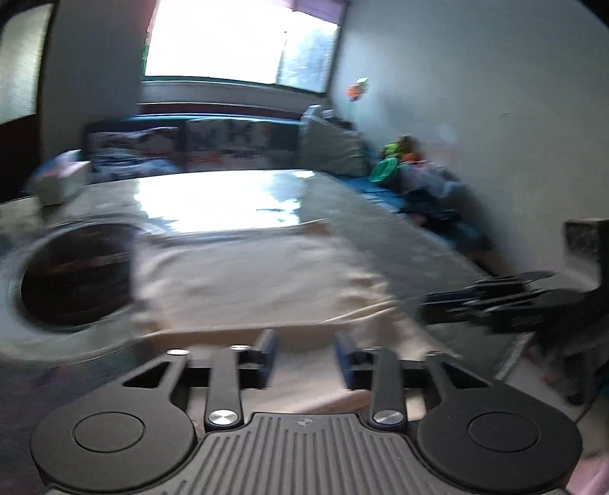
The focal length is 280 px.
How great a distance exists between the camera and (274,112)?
94.94 inches

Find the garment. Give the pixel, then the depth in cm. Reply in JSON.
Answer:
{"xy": [247, 278], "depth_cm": 31.1}

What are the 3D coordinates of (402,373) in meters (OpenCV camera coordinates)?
(0.032, 0.036, 0.086)

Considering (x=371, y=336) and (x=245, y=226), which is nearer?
(x=371, y=336)

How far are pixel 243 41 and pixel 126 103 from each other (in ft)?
4.784

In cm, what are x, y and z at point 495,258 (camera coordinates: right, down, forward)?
(138.6, -6.1, 173.3)

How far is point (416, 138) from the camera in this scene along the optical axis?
82.49 inches

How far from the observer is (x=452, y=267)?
0.453 meters

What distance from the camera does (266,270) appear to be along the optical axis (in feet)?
1.082

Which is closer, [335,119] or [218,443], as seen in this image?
[218,443]

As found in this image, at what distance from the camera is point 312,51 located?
8.243 ft

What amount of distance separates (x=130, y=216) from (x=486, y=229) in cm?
212.2

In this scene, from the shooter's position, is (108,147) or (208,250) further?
(108,147)

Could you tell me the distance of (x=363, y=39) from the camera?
7.291 ft

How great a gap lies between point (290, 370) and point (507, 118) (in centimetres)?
219.6

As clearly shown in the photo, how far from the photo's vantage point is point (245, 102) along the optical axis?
2411 mm

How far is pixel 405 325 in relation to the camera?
284 millimetres

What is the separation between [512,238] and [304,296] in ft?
6.414
